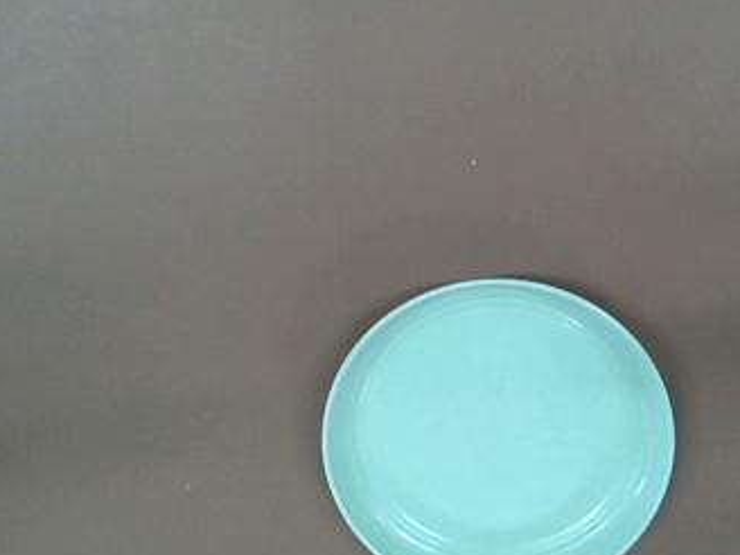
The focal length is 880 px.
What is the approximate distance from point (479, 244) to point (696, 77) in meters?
0.144

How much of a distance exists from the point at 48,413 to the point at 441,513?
242 mm

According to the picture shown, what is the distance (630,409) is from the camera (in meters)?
0.483

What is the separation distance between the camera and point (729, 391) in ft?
1.574

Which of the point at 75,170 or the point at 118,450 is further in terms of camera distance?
the point at 118,450

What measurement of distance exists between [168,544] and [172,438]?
0.074 meters

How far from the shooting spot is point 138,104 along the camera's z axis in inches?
19.07

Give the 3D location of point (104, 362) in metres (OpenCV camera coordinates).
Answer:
(-0.153, 0.050, 0.529)

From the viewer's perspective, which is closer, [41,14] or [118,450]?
[41,14]

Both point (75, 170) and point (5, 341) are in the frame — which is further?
point (5, 341)

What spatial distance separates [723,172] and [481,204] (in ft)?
0.427

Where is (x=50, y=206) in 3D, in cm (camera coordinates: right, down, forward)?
(-17.6, -3.9, 50.7)

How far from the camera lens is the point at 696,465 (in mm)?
494

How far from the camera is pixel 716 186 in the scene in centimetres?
45.1

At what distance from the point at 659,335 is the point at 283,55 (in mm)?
256

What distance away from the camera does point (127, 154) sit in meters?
0.493

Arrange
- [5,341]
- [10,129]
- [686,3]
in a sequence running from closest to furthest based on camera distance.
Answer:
[686,3]
[10,129]
[5,341]

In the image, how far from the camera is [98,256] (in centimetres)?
51.1

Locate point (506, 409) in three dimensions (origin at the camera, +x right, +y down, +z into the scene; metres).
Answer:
(0.079, 0.076, 0.499)

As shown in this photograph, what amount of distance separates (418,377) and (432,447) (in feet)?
0.146

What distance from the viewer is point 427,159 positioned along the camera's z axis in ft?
1.540

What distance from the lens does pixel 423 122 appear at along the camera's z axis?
46.5cm

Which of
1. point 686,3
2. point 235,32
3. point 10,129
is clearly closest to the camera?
point 686,3
